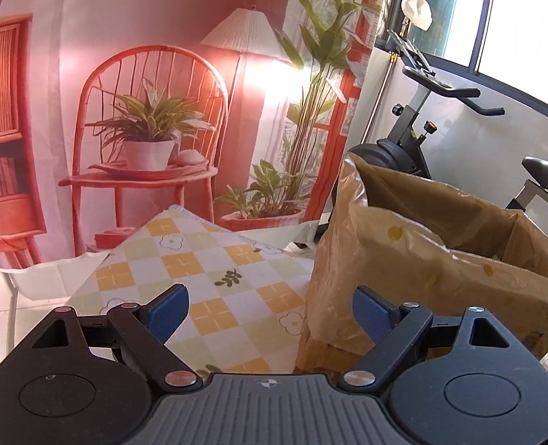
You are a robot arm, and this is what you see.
Let me know the depth of point column 316, row 3. -> Approximately 0.715 metres.
Answer this for the image: the plastic bag at pixel column 430, row 268 closer to the camera than the red chair at pixel column 137, row 180? -> yes
Tell me the distance from the camera to the checked tablecloth at pixel column 202, row 263. -> Maybe 0.471 metres.
i need the depth for point column 296, row 332 -> 0.394 metres from the camera.
How far does the plastic bag at pixel column 430, row 268 sit from the red chair at pixel column 137, row 180? -> Best guess: 0.752 metres.
Estimate the camera's range to point column 84, row 67. -> 0.526 metres.
